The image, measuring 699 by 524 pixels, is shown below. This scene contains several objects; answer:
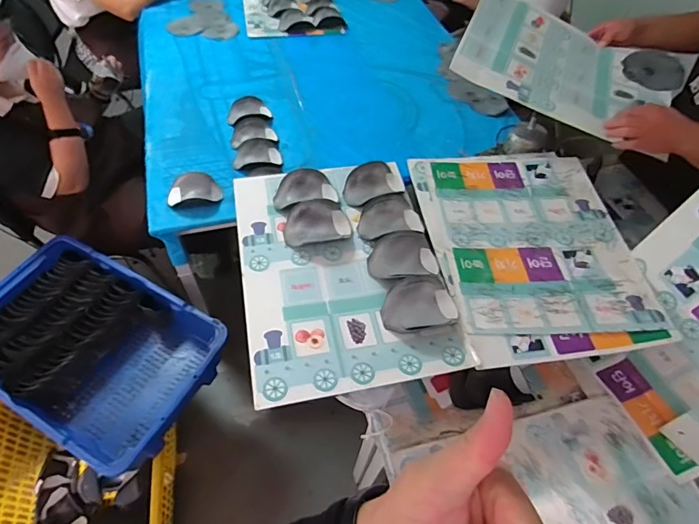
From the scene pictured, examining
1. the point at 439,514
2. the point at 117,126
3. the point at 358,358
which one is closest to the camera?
the point at 439,514

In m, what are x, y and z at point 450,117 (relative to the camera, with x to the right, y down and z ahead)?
(0.341, -0.492, 1.492)

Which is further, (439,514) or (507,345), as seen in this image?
(507,345)

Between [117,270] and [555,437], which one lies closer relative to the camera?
[555,437]

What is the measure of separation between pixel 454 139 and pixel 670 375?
88.0 centimetres

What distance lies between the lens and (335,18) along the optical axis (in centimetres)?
180.4

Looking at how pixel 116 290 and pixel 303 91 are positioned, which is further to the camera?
pixel 303 91

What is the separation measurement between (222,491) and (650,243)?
59.82 inches

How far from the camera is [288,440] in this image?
1.617 m

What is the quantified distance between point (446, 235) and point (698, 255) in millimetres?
447

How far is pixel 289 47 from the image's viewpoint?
5.509ft

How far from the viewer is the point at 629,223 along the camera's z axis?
125.1cm

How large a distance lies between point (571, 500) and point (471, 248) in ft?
1.650

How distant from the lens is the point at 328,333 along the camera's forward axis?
2.590 feet

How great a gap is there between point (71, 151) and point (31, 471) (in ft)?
3.270

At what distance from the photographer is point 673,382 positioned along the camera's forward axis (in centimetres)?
88.2

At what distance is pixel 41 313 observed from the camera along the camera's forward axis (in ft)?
3.913

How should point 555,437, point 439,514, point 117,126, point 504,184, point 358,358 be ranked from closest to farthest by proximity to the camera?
point 439,514 < point 358,358 < point 555,437 < point 504,184 < point 117,126

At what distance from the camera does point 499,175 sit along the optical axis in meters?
1.068

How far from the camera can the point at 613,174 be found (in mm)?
1340

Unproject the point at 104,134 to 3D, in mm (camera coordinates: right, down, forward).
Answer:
(-844, -438, 1469)

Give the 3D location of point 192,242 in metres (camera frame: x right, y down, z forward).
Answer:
(-0.527, -0.064, 1.447)

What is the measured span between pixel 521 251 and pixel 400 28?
1332 mm
